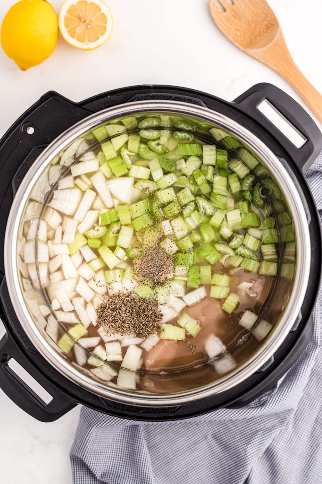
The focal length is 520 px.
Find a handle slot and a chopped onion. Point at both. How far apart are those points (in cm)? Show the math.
Handle slot: at (282, 123), depth ≈ 43.9 cm
Chopped onion: at (85, 205), depth ≈ 44.3 cm
Difference across the image ≈ 18.0 cm
Depth difference = 44.3 - 43.9 = 0.4 cm
Total distance = sqrt(difference across the image^2 + depth difference^2) = sqrt(18.0^2 + 0.4^2) = 18.0 cm
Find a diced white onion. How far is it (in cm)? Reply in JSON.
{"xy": [102, 188], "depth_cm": 44.3}
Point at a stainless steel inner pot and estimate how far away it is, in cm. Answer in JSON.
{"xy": [277, 330], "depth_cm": 39.5}
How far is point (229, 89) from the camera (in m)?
0.445
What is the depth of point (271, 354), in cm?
39.1
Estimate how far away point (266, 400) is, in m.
0.431
